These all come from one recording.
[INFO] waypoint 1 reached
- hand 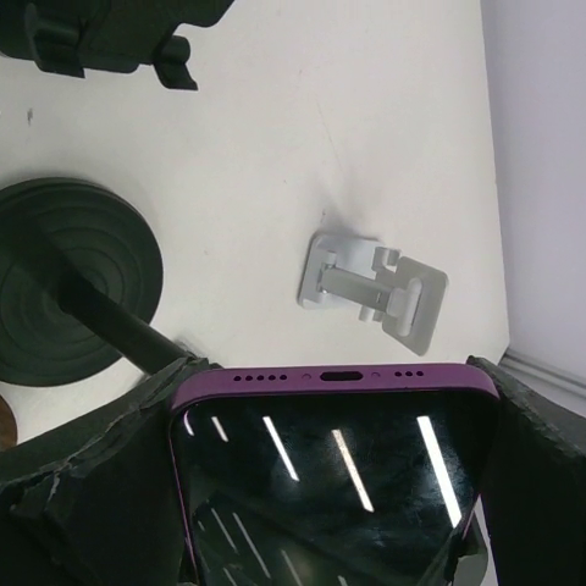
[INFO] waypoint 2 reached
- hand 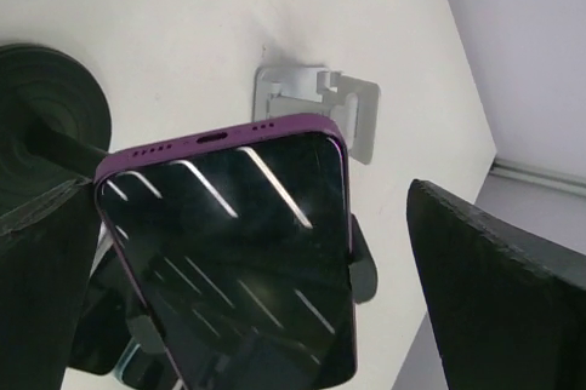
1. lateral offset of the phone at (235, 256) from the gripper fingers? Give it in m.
Left: 0.004 m.
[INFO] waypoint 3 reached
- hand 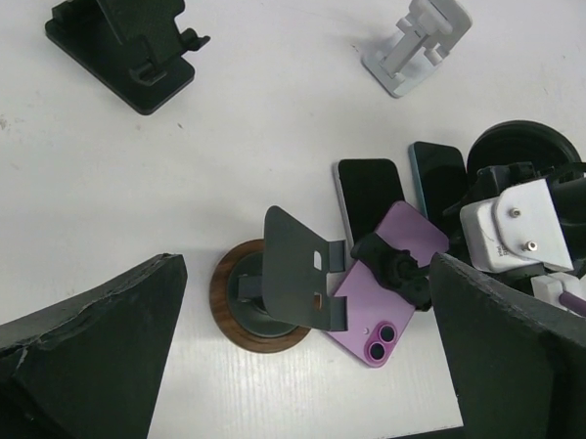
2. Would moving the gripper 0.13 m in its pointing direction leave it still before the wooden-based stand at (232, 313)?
No.
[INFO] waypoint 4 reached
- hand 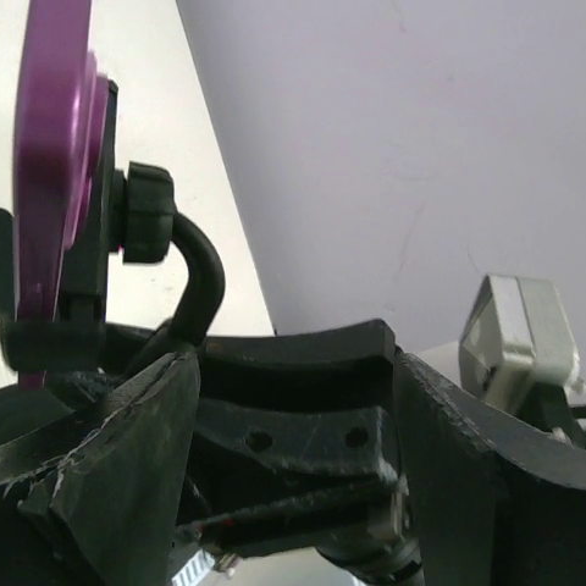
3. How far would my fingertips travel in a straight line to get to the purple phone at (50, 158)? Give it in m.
0.082 m.
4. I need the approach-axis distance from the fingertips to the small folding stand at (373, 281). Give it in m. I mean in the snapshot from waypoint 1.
0.195 m.
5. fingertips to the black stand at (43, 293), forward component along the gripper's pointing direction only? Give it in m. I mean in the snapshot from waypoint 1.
0.089 m.
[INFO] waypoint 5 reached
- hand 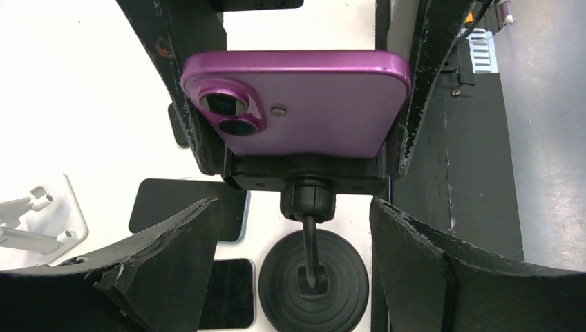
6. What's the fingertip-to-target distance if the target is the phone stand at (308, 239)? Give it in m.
0.018 m.
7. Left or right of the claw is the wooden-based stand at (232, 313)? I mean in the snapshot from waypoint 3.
Left.
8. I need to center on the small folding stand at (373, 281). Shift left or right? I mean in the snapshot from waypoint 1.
Right.
